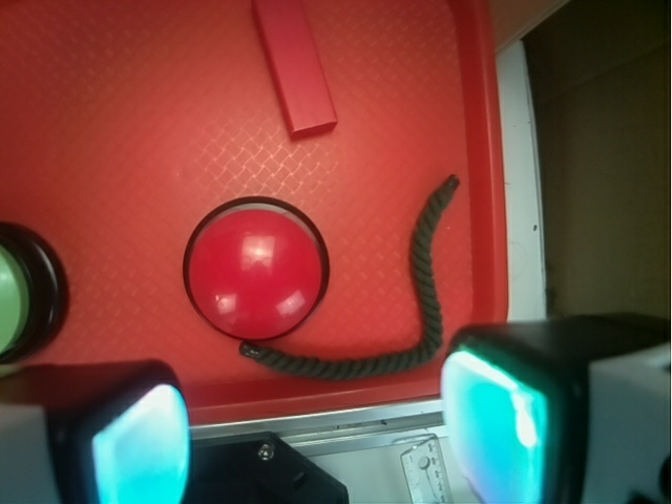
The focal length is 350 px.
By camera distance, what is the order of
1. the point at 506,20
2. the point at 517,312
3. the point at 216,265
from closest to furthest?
the point at 216,265
the point at 506,20
the point at 517,312

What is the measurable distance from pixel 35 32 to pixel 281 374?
26.0 cm

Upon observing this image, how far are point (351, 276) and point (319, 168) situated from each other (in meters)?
0.069

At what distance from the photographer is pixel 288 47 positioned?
18.8cm

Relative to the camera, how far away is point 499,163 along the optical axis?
0.688 feet

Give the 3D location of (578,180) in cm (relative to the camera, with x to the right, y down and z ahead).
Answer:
(17.3, -5.2, 22.1)

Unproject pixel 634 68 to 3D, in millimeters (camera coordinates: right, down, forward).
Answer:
(179, -107, 172)

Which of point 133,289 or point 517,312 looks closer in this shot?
point 133,289

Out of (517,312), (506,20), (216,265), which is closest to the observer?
(216,265)

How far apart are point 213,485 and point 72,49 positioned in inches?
10.54

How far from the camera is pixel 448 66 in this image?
0.708 feet

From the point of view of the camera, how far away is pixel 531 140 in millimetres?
237

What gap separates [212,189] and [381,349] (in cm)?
14.4

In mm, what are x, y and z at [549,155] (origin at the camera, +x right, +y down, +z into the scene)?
(162, -71, 235)

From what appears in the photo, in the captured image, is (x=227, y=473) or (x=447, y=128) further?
(x=447, y=128)

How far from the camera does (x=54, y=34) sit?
7.36 inches

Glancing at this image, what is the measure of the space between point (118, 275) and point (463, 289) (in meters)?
0.216

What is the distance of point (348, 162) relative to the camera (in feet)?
0.689

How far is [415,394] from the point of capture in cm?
21.3

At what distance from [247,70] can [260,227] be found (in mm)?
100

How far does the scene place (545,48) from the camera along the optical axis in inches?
8.93

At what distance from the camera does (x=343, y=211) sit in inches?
8.33
